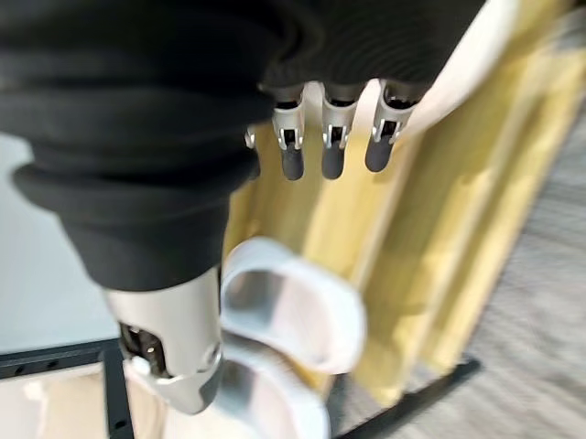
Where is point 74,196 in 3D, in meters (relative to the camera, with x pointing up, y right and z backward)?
(0.006, -0.032, -0.045)

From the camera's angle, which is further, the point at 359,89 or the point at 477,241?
the point at 477,241

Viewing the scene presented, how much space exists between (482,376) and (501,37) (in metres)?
0.610

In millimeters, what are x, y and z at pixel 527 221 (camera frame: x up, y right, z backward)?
(20, 450, -521)

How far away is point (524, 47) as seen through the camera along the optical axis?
312mm

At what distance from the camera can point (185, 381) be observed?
0.221 ft

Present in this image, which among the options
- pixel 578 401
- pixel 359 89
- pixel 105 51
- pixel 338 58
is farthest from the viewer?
pixel 578 401

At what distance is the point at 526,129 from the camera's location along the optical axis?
0.448 metres

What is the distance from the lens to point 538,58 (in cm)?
31.2

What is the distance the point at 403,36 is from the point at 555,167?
2.081 ft

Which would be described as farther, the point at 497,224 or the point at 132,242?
the point at 497,224

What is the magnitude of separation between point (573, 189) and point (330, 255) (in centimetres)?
48.5

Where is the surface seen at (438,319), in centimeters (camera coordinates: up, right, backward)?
(-16.1, 29.4, -53.5)

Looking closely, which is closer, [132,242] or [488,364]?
[132,242]

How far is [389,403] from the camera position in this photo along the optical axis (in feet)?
1.316

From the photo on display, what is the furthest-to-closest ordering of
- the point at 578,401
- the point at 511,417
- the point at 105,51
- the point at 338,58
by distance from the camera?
the point at 511,417
the point at 578,401
the point at 338,58
the point at 105,51

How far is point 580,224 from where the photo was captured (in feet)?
1.532

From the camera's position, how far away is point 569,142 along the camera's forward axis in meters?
0.483

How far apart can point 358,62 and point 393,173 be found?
19.8 cm

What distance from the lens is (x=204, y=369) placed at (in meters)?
0.069

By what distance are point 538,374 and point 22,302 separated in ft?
2.563

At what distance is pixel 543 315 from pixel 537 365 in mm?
87

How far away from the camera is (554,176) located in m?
0.497
